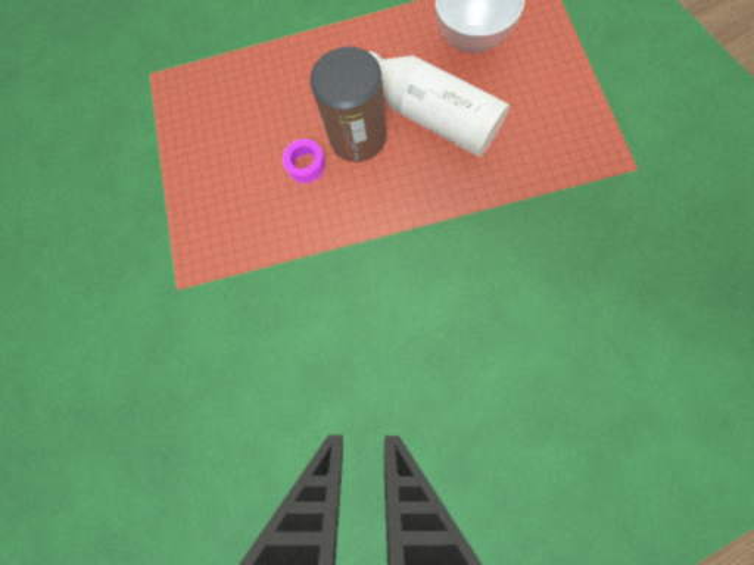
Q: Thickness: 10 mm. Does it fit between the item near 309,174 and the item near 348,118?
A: Yes
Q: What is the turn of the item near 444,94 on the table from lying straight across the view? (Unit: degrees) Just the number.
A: 34
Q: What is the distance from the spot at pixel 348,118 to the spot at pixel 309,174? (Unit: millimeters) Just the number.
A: 96
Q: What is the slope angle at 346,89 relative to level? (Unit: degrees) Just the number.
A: 0
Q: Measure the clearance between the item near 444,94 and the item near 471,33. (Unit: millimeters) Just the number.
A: 45
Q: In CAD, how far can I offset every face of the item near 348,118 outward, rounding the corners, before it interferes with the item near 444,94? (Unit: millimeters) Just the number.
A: 10
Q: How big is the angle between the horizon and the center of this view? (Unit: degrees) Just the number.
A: 77
